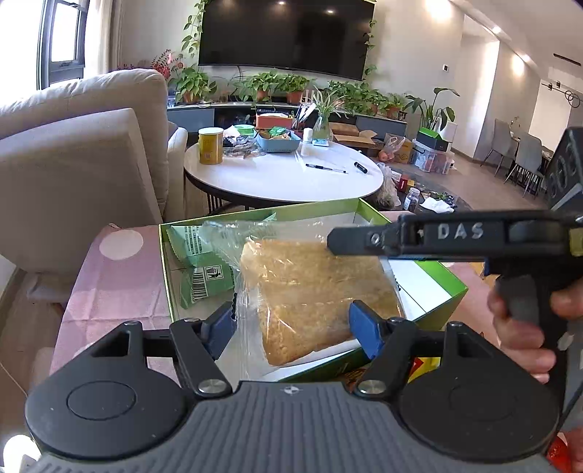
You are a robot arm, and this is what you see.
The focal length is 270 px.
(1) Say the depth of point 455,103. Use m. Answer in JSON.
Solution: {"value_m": 3.02}
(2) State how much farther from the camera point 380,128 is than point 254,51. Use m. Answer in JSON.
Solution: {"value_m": 0.60}
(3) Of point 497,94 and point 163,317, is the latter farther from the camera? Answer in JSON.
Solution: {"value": false}
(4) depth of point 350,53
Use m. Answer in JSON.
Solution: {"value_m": 2.18}
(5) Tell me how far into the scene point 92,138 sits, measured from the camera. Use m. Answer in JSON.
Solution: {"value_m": 0.31}
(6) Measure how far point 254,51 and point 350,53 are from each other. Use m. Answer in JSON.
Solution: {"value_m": 0.96}
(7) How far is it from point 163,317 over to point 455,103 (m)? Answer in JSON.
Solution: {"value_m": 4.27}
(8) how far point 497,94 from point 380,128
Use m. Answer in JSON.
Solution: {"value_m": 2.62}
